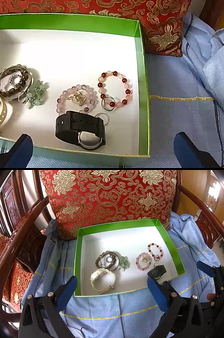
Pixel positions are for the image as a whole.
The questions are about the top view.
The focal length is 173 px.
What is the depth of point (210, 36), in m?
0.321
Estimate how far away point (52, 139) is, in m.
0.217
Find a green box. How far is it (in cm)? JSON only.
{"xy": [142, 83], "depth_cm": 20.6}
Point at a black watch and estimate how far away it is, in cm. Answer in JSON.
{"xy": [82, 129], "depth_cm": 16.7}
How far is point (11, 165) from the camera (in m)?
0.076
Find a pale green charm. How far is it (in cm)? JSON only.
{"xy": [35, 95], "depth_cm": 24.5}
